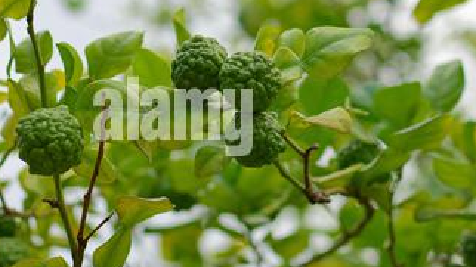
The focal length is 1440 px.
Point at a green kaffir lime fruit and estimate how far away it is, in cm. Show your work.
Location: (49, 140)
Edge pixels: (43, 108), (55, 173)
Size in pixels = sqrt((55 - 43)^2 + (173 - 108)^2) = 66 px
Real size: about 4.4 cm
Depth = focal length * real size / size in pixels = 1440 * 4.4 / 66 = 96.0 cm
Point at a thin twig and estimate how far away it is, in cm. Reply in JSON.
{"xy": [82, 247], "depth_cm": 96.9}
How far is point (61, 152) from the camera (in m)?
0.950
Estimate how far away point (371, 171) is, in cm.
113.0
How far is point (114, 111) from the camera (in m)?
0.975
